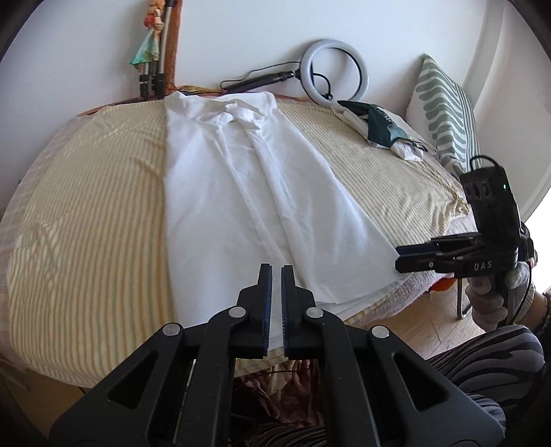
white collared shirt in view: yes
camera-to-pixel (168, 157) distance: 24.8 centimeters
